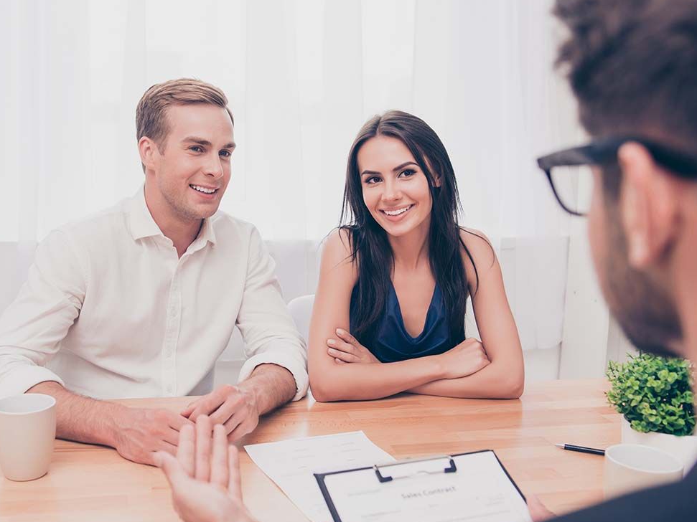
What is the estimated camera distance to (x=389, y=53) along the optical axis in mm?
1258

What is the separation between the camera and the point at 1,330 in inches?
43.0

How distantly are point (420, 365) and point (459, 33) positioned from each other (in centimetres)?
64

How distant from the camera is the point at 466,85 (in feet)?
4.49

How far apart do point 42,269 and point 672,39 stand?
1.06 metres

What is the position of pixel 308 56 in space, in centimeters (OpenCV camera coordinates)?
(-8, -40, 128)

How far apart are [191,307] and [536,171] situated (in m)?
0.81

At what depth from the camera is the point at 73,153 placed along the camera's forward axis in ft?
3.81

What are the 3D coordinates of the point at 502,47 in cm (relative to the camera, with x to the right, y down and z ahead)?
(32, -44, 140)

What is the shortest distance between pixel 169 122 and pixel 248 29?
228mm

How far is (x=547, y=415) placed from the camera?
1077 millimetres

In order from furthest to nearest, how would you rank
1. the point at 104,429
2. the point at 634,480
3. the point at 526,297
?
1. the point at 526,297
2. the point at 104,429
3. the point at 634,480

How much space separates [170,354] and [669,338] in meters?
1.03

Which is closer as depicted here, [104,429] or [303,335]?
[104,429]

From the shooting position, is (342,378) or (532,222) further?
(532,222)

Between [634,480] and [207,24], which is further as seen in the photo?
[207,24]

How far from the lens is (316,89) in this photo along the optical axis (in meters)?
1.35

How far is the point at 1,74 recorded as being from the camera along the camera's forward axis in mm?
1106

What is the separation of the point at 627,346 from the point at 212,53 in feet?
3.36

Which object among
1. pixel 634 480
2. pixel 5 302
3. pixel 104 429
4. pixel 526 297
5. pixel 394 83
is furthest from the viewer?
pixel 526 297

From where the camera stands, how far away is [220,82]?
1279mm

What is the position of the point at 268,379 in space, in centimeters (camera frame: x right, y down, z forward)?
(-13, 20, 109)

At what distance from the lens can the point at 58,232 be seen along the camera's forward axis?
3.95 ft
